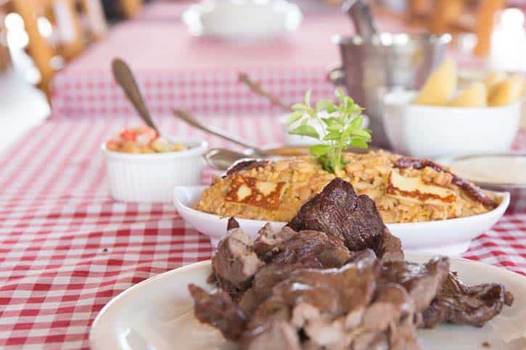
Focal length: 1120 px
Estimate how far from the lens the spot at (502, 97) is.
=> 1.144 m
How far apart, point to point, are the stainless steel ice bucket @ (384, 69) and the roasted lamb meat @ (335, 296)?
=> 0.609 m
Tell me which of the stainless steel ice bucket @ (384, 69) and the roasted lamb meat @ (335, 296) sits nearer to the lens.
=> The roasted lamb meat
depth check: the spot at (380, 64) vs the spot at (99, 209), which is farther
=> The spot at (380, 64)
Could you estimate how far the spot at (63, 84) is from the camera?
=> 1.564 m
